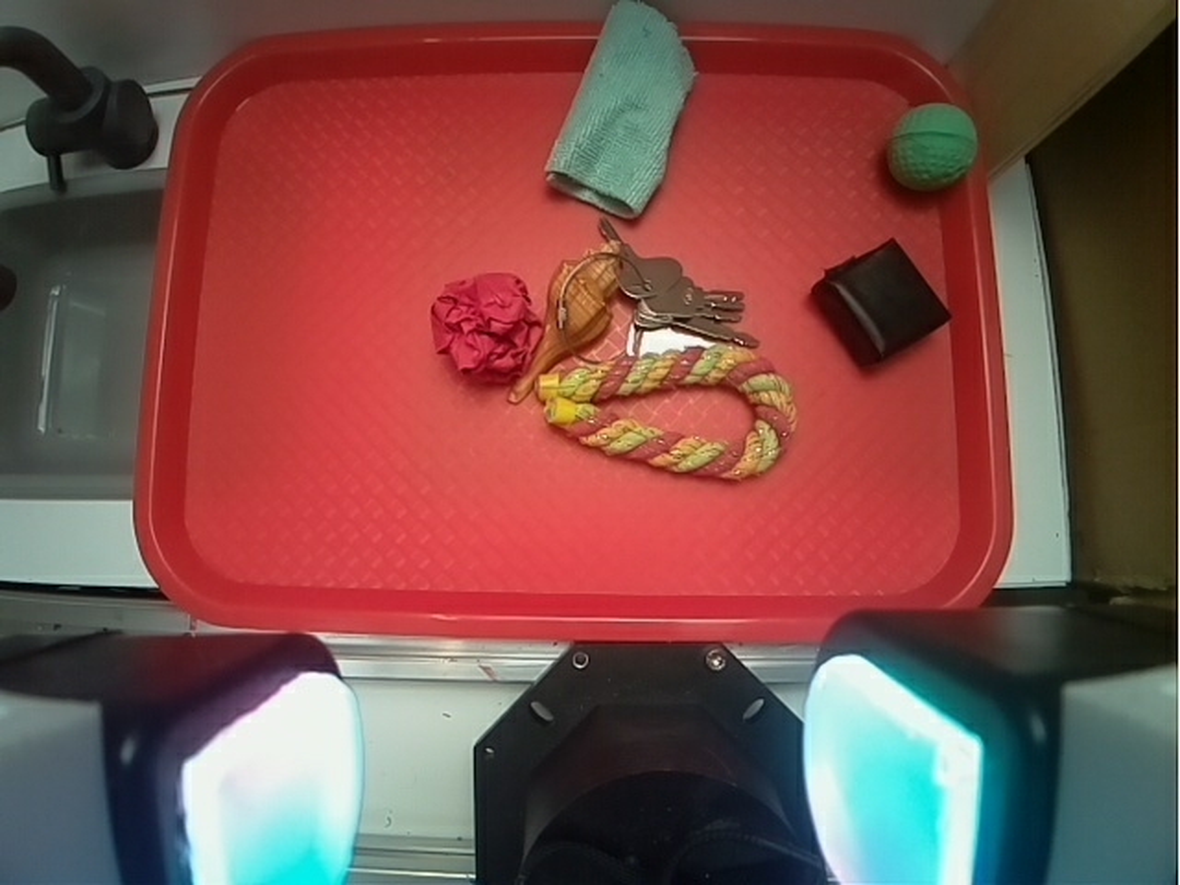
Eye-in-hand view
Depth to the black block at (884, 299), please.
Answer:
Somewhere near 27 centimeters.
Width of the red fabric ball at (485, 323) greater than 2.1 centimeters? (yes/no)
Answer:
yes
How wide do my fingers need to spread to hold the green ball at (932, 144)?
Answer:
roughly 4 centimeters
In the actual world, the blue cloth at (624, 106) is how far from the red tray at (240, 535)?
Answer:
Best guess: 28 centimeters.
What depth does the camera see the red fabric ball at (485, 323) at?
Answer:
27 centimeters, roughly.
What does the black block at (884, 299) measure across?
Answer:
Just about 5 centimeters.
